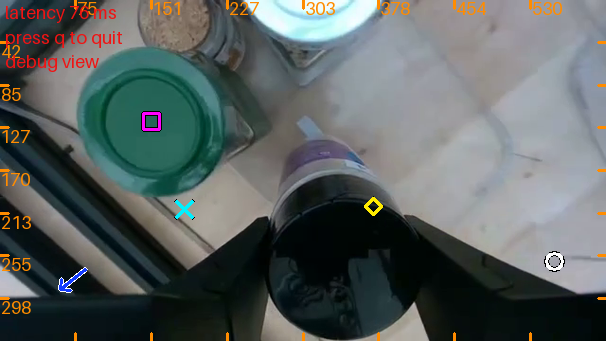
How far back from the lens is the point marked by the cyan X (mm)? It's 207 millimeters away.
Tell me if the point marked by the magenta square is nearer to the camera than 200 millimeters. Yes
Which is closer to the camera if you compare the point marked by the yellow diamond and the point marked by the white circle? The closer one is the point marked by the yellow diamond.
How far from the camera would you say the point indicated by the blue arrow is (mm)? The point indicated by the blue arrow sits about 194 millimeters away.
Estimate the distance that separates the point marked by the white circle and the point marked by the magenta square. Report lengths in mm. Around 276 millimeters, point to point.
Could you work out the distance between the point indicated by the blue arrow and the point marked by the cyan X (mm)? Best guess: 91 millimeters.
